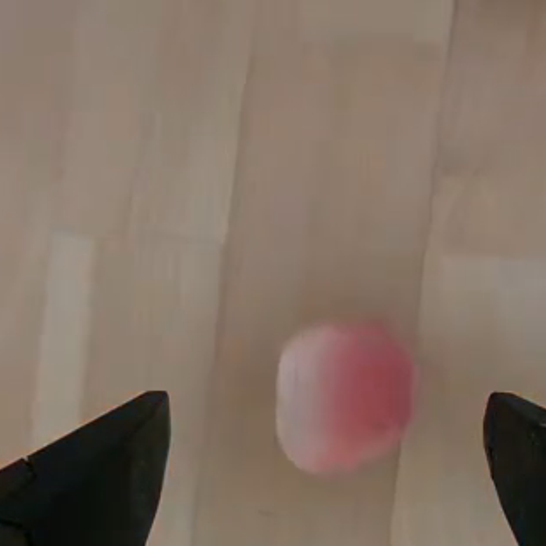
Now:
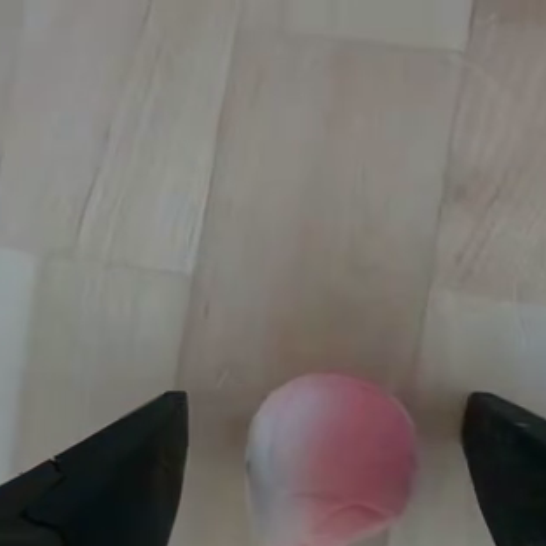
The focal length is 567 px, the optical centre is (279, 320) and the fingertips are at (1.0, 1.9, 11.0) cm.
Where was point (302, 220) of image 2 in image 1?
[315, 196]
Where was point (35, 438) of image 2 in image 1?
[101, 391]
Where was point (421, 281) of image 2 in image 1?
[419, 242]
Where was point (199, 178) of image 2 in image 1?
[226, 165]
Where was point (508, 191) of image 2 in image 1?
[491, 163]
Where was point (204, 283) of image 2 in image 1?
[235, 252]
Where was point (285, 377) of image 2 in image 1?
[305, 326]
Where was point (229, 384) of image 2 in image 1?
[261, 333]
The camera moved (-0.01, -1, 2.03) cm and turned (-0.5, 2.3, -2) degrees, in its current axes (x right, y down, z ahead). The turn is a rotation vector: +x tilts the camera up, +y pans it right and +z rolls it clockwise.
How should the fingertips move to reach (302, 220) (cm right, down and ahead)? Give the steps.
Match in image 1: (315, 196)
Lens distortion: small
With the camera's turn undone = (315, 196) rotated by (0.5, -2.3, 2) degrees = (297, 192)
Disparity in y = 192 − 220 = -28 px
Pixels from centre = 192 − 320 = -128 px
Depth = (focal length × move down − pixels from centre × move ahead) / disparity = (567 × (-1) − (-128) × 2.03) / (-28) = (-567 − (-259.84)) / (-28) = -307.16 / (-28) = 11.0 cm
Right of the camera = (x − centre x) × depth / focal length = (302 − 279) × 11.0 / 567 = 0.4 cm
Down from the camera = (y − centre y) × depth / focal length = (220 − 320) × 11.0 / 567 = -1.9 cm
From the fingertips = (right, down, depth) − fingertips = (0.4, -1.9, 11.0) − (1.0, 1.9, 11.0) = (-0.6, -3.8, 0.0) cm
Between the fingers? no
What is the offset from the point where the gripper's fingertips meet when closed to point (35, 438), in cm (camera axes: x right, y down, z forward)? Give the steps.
Match in image 1: (101, 391)
Lens distortion: small
With the camera's turn undone = (101, 391) rotated by (0.5, -2.3, 2) degrees = (74, 380)
Disparity in y = 380 − 438 = -58 px
Pixels from centre = 380 − 320 = 60 px
Depth = (focal length × move down − pixels from centre × move ahead) / disparity = (567 × (-1) − 60 × 2.03) / (-58) = (-567 − 121.8) / (-58) = -688.8 / (-58) = 11.9 cm
Right of the camera = (x − centre x) × depth / focal length = (35 − 279) × 11.9 / 567 = -5.1 cm
Down from the camera = (y − centre y) × depth / focal length = (438 − 320) × 11.9 / 567 = 2.5 cm
From the fingertips = (right, down, depth) − fingertips = (-5.1, 2.5, 11.9) − (1.0, 1.9, 11.0) = (-6.1, 0.6, 0.9) cm
Between the fingers? no
